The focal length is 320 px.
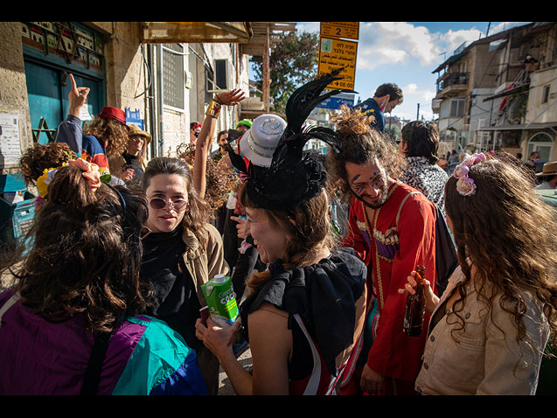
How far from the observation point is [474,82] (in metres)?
36.7

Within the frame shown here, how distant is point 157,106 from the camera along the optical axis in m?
6.30

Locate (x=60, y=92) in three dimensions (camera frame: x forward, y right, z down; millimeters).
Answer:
(3969, -2706, -1451)

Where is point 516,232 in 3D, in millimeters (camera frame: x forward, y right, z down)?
(1387, 1036, 101)

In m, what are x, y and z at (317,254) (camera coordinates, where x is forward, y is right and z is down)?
(1.45, 0.18, 0.21)

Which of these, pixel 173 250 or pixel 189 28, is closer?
pixel 173 250

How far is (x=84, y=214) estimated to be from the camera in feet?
3.93

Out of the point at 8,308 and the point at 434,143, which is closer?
the point at 8,308

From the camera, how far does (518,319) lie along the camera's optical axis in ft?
4.06

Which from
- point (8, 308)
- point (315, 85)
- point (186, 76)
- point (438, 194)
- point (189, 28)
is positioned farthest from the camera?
point (186, 76)

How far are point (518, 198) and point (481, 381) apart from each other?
0.81 m

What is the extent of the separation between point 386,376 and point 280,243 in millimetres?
1147

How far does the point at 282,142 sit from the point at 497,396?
1272mm

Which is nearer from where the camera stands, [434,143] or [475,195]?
[475,195]

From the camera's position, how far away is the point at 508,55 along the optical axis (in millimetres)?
29048

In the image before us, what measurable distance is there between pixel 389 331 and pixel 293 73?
2390 cm

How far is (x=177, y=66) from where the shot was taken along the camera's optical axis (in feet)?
25.2

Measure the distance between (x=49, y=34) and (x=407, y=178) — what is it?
4279 mm

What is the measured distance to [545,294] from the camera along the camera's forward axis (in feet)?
4.26

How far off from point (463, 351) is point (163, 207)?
1.80 metres

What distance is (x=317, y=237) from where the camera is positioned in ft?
4.72

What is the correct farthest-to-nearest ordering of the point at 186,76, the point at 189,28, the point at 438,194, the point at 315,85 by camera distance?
the point at 186,76 → the point at 189,28 → the point at 438,194 → the point at 315,85

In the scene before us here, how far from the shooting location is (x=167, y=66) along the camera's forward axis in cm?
710
